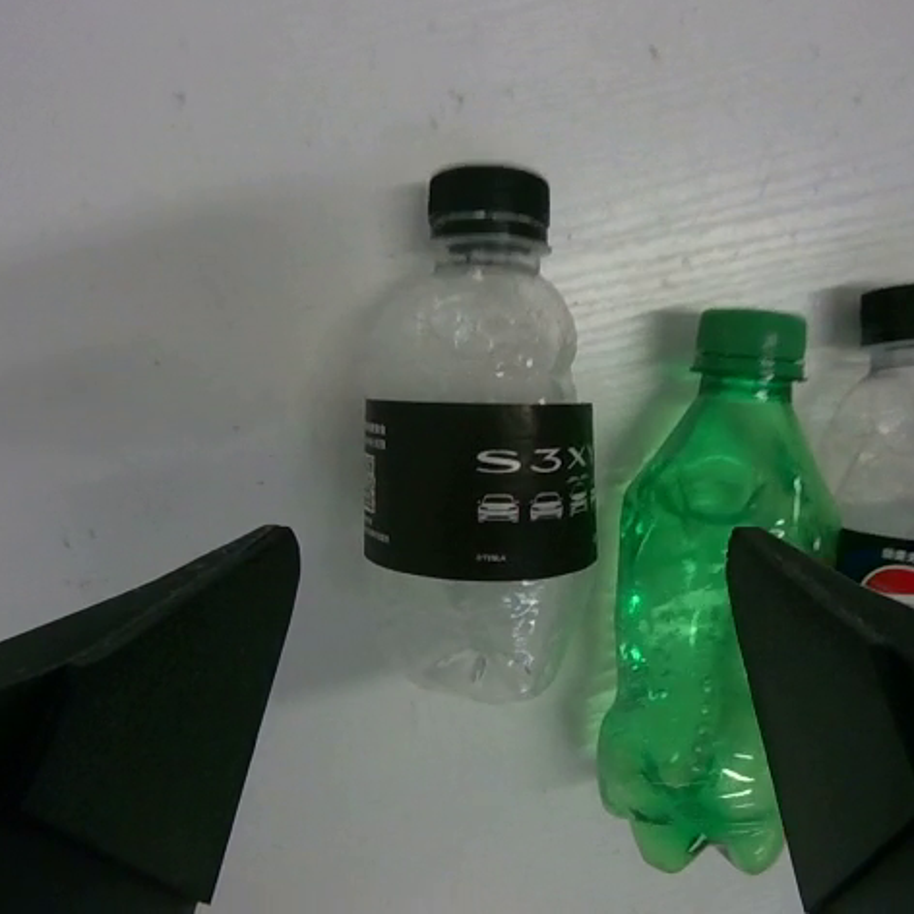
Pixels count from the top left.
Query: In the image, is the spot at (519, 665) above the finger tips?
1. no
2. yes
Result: 1
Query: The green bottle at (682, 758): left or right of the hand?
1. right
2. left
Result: 1
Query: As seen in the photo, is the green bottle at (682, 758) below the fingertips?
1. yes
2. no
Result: 1
